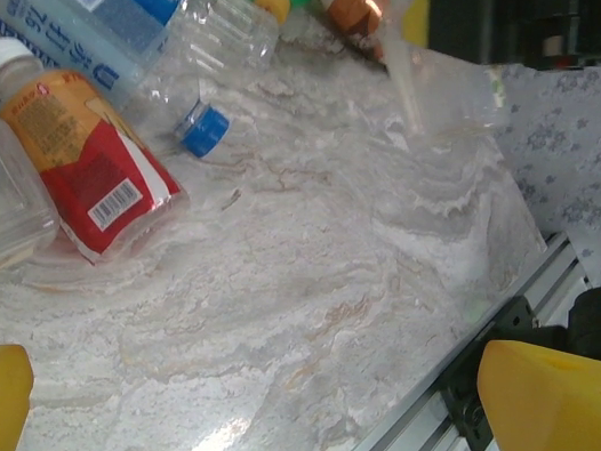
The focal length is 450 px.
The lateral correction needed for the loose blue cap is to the left.
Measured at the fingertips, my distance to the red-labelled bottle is 14.7cm.
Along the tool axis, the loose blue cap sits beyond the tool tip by 20.5cm.
